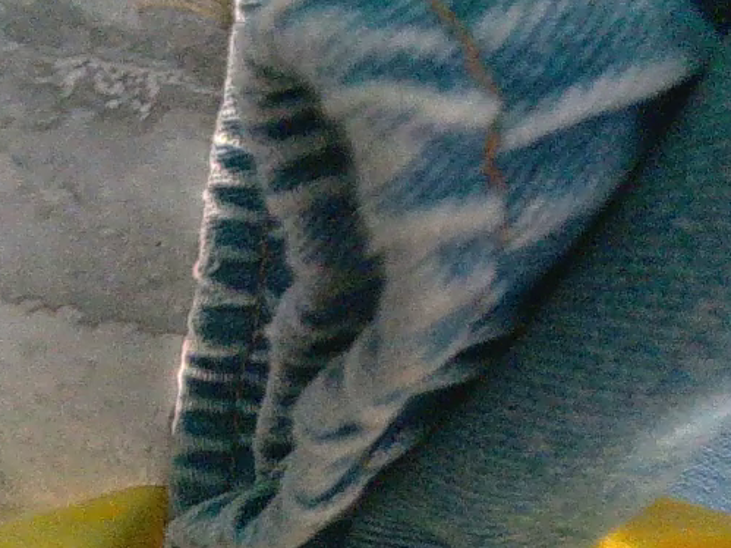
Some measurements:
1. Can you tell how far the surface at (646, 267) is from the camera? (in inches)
Close to 2.4 in.
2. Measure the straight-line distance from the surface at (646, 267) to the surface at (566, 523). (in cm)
About 3.2 cm apart.
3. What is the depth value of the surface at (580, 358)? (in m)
I'd say 0.062 m.
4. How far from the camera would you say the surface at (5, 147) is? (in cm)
6.8 cm or so.
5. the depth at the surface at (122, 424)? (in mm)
I'd estimate 83 mm.
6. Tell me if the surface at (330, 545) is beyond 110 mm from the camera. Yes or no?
no
